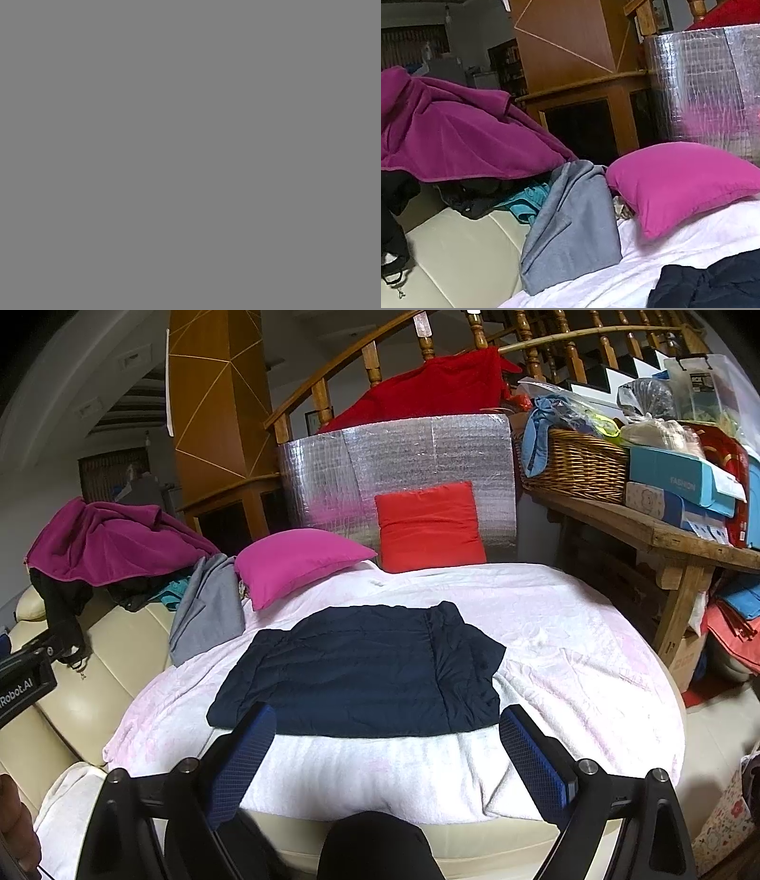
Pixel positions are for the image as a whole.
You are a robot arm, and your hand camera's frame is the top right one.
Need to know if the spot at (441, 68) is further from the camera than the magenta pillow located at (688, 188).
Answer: Yes
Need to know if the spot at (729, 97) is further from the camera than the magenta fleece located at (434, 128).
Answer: Yes
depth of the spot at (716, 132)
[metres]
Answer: 1.180 m from the camera.
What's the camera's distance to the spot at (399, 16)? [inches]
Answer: Depth: 155.5 in.
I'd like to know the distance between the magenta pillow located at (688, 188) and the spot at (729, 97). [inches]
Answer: I get 22.1 in.
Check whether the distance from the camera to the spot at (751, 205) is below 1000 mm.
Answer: Yes
